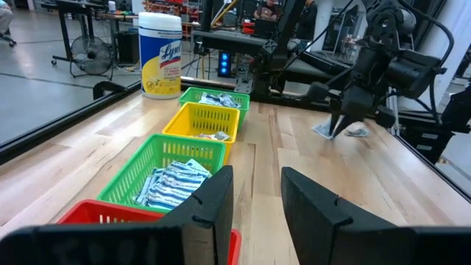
1. Fingertips to the red plastic bin located at (92,212), what's the distance?
20.0 cm
2. How far ahead of your fingertips is the yellow bin located at (199,118), counting only the way the gripper faces?
40.0 cm
3. In this picture, the yellow bin located at (199,118) is left of the gripper or right?
left
